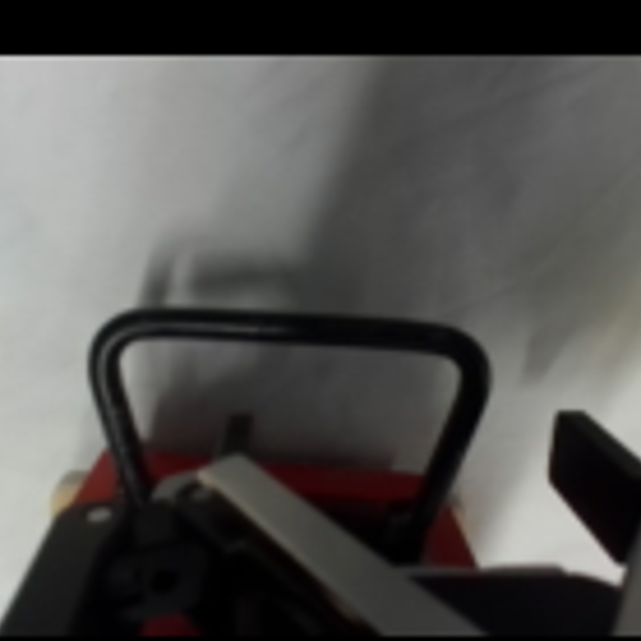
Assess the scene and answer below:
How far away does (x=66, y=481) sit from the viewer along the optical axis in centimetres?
19.9

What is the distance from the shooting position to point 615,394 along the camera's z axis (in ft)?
0.678

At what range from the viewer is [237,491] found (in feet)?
0.329

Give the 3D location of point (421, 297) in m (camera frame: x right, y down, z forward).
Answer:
(0.034, -0.008, 0.190)

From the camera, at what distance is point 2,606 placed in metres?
0.217

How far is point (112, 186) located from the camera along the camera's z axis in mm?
171

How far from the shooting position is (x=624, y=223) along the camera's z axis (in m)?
0.187

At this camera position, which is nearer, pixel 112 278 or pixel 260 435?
pixel 112 278

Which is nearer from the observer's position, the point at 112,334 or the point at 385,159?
the point at 112,334

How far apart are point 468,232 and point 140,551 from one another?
0.449 feet

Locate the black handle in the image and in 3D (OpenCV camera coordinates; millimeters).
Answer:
[288, 325], at (-8, 1, 135)

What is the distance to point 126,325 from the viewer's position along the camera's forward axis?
128 millimetres

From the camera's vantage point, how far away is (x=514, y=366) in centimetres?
20.0

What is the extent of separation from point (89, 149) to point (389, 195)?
0.092m

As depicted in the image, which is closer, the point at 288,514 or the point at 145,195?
the point at 288,514

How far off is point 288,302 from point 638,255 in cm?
11.7

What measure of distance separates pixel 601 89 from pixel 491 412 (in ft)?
0.357

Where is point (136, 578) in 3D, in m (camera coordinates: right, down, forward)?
(-0.033, 0.047, 0.097)
